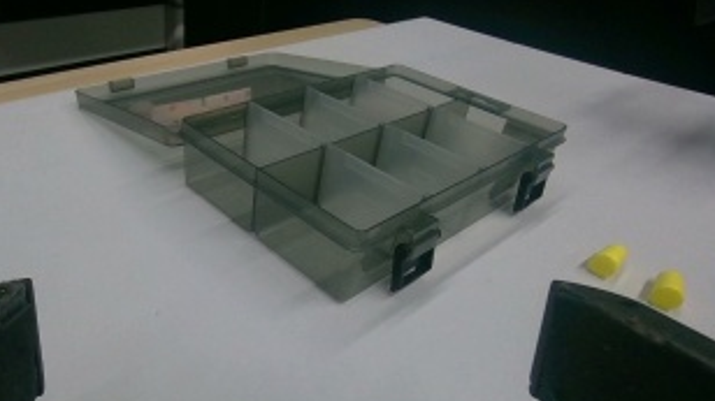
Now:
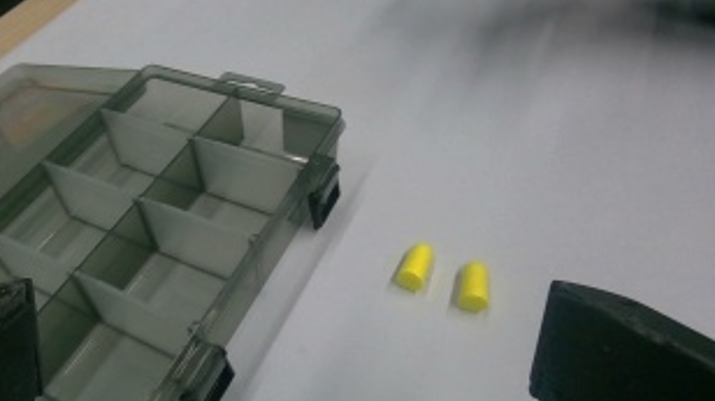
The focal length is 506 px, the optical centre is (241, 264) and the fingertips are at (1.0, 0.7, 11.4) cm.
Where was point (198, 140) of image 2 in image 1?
[437, 109]
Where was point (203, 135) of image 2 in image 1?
[441, 108]
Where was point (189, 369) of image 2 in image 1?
[413, 225]
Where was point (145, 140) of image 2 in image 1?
[387, 100]
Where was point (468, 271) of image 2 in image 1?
[663, 275]
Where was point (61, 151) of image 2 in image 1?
[319, 87]
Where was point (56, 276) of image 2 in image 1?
[312, 142]
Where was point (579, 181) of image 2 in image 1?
out of view
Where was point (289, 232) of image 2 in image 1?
[488, 207]
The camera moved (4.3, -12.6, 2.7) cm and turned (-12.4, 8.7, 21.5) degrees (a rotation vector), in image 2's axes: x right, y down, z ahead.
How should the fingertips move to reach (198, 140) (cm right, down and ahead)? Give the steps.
Match in image 1: (437, 109)
Lens distortion: small
Without the rotation = (437, 109) rotated by (12.4, -8.7, -21.5) degrees = (275, -64)
Shift in y = -64 − 140 = -204 px
Pixels from centre = -64 − 264 = -328 px
Depth = (focal length × move down − pixels from centre × move ahead) / shift = (506 × (-12.6) − (-328) × 2.7) / (-204) = (-6375.6 − (-885.6)) / (-204) = -5490 / (-204) = 26.9 cm
Right of the camera = (x − centre x) × depth / focal length = (198 − 241) × 26.9 / 506 = -2.3 cm
Down from the camera = (y − centre y) × depth / focal length = (140 − 264) × 26.9 / 506 = -6.6 cm
Offset = (right, down, depth) − fingertips = (-2.3, -6.6, 26.9) − (1.0, 0.7, 11.4) = (-3.3, -7.3, 15.5) cm
Between the fingers? no
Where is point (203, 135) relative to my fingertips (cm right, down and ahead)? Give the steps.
Match in image 1: (441, 108)
Lens distortion: small
Without the rotation = (441, 108) rotated by (12.4, -8.7, -21.5) degrees = (279, -66)
Shift in y = -66 − 135 = -201 px
Pixels from centre = -66 − 264 = -330 px
Depth = (focal length × move down − pixels from centre × move ahead) / shift = (506 × (-12.6) − (-330) × 2.7) / (-201) = (-6375.6 − (-891)) / (-201) = -5484.6 / (-201) = 27.3 cm
Right of the camera = (x − centre x) × depth / focal length = (203 − 241) × 27.3 / 506 = -2.1 cm
Down from the camera = (y − centre y) × depth / focal length = (135 − 264) × 27.3 / 506 = -7.0 cm
Offset = (right, down, depth) − fingertips = (-2.1, -7.0, 27.3) − (1.0, 0.7, 11.4) = (-3.1, -7.7, 15.9) cm
Between the fingers? no
